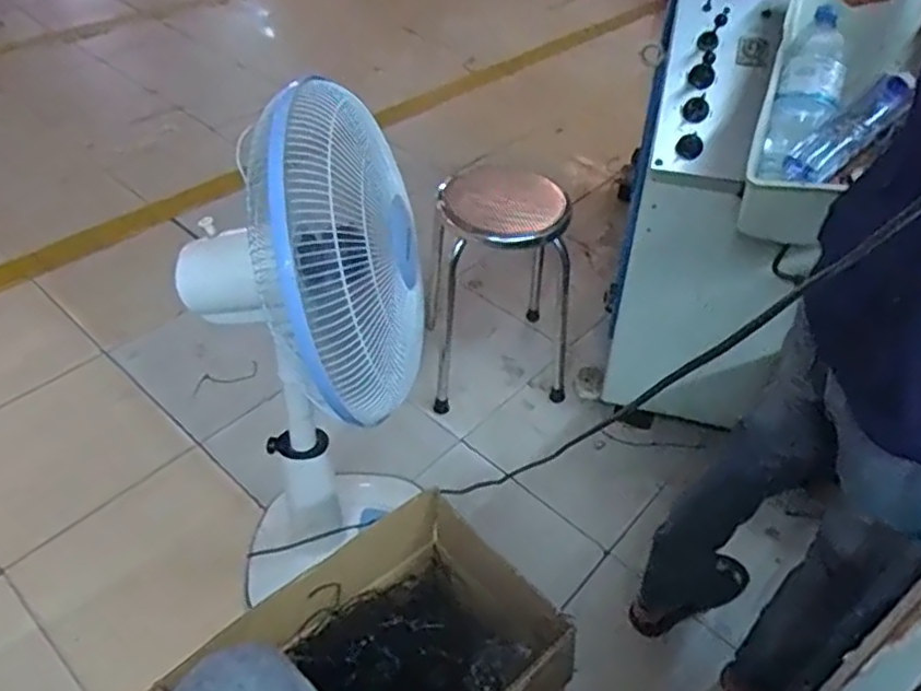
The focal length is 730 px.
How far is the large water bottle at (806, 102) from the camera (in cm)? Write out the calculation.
Endpoints: (828, 2), (784, 179)
True size ≈ 26.7 cm
Size in the image = √((828 − 784)² + (179 − 2)²) = 182 px
Depth = focal length × true size ÷ size in the image = 730 × 26.7 ÷ 182 = 107.1 cm
